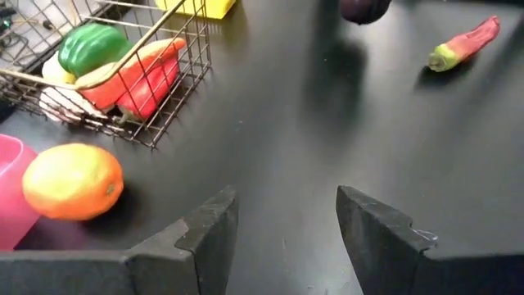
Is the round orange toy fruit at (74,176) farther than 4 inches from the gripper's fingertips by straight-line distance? yep
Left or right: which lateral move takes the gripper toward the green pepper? left
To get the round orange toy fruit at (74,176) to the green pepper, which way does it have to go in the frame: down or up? up
